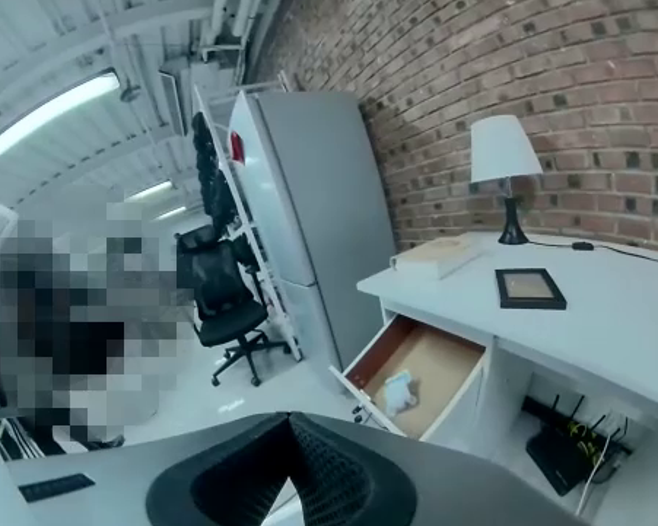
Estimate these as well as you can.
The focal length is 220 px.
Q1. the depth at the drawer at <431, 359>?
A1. 565 mm

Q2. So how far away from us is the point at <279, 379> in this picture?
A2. 1358 mm

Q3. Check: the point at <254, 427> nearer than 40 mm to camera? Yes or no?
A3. no

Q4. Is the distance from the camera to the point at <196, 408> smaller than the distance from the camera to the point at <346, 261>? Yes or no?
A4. no

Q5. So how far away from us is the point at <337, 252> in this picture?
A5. 1003 mm

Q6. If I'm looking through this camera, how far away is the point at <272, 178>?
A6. 835 mm

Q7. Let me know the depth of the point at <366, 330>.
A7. 1130 mm

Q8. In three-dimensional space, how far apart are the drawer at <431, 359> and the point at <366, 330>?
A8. 579 mm

